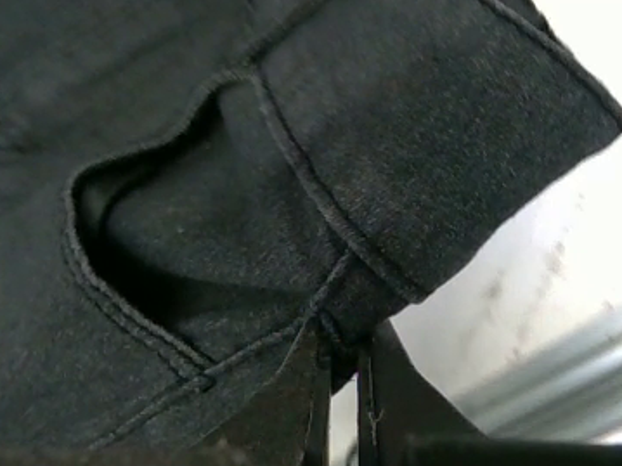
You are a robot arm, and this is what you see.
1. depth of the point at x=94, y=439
18.3 centimetres
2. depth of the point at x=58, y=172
25.0 centimetres
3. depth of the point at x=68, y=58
24.6 centimetres
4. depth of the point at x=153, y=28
23.7 centimetres
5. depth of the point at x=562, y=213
25.3 centimetres
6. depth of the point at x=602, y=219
25.0 centimetres
